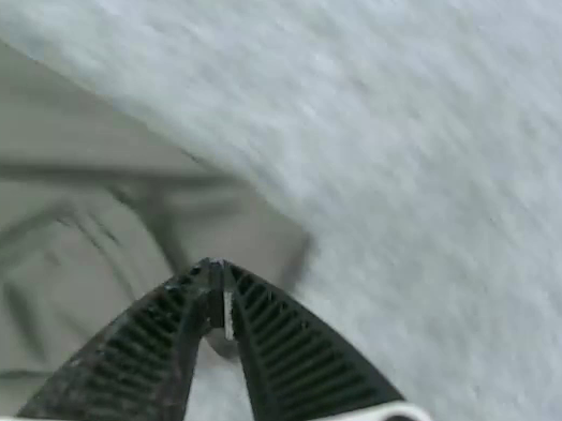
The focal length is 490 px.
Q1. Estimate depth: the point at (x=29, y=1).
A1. 20.3 cm.

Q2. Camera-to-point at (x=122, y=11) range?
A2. 21.3 cm.

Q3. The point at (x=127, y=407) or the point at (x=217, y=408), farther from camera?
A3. The point at (x=217, y=408).

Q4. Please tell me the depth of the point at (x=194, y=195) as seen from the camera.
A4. 22.6 cm.

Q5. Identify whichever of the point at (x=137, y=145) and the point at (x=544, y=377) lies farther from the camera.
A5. The point at (x=544, y=377).

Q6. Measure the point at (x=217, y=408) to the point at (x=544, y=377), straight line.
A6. 19.0 cm.

